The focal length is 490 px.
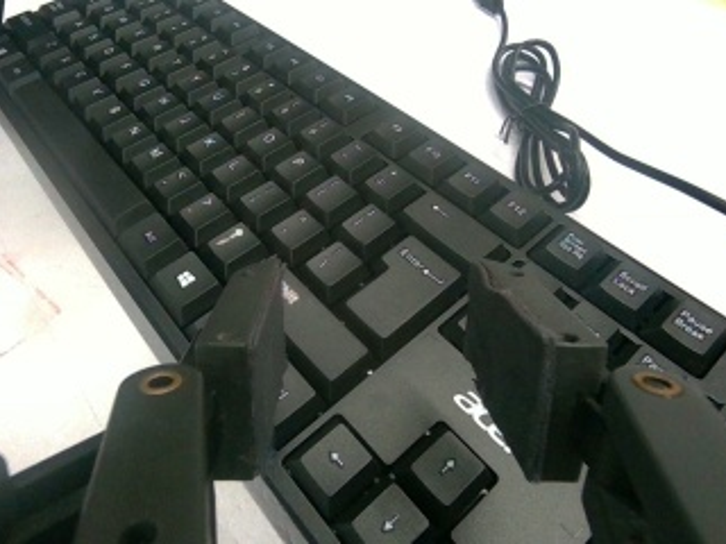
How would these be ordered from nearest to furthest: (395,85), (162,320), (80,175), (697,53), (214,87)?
(162,320)
(80,175)
(214,87)
(395,85)
(697,53)

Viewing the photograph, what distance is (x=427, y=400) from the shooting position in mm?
133

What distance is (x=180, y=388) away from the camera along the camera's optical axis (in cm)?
6.7

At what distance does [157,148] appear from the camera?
0.187m

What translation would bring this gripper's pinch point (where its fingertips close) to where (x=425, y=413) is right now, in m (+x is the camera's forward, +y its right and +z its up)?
(0.018, 0.014, -0.031)

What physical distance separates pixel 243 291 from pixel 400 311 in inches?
2.55

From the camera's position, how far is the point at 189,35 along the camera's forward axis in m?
0.238

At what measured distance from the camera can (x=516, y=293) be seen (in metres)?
0.085

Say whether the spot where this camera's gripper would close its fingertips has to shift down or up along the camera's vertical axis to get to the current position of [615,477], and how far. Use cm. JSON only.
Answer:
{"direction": "down", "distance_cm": 2.1}

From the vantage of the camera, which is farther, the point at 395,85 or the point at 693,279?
the point at 395,85

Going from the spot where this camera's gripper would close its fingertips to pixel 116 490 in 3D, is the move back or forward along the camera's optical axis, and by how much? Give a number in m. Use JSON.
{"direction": "back", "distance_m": 0.062}

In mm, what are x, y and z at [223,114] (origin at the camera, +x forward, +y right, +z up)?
(201, -58, 65)

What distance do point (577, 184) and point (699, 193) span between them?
45mm

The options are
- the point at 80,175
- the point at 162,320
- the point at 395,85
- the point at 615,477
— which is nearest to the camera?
the point at 615,477

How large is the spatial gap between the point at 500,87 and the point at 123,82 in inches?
6.89

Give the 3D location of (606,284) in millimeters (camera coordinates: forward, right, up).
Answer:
(150, 72, -4)

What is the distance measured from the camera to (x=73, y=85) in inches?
8.47

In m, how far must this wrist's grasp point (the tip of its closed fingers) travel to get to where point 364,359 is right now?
0.030

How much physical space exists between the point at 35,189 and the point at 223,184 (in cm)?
9.4

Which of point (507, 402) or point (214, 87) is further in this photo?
point (214, 87)

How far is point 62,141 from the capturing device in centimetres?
19.3

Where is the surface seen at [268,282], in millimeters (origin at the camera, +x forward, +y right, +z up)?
(92, -18, -2)

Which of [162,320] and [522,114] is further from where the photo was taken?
[522,114]

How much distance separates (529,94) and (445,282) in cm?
14.5

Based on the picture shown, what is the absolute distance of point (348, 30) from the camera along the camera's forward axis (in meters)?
0.282

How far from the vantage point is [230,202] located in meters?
0.175

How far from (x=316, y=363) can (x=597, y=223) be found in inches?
5.06
